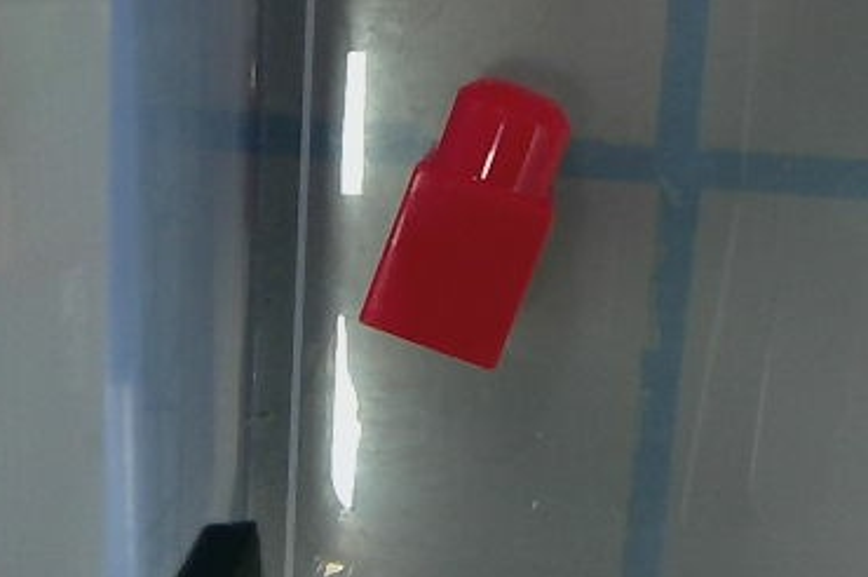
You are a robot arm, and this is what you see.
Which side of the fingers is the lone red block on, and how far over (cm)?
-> left 2.0cm
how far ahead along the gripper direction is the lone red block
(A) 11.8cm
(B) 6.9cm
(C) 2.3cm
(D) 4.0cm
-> (B) 6.9cm
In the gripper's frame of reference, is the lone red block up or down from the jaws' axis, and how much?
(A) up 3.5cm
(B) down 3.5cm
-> (A) up 3.5cm
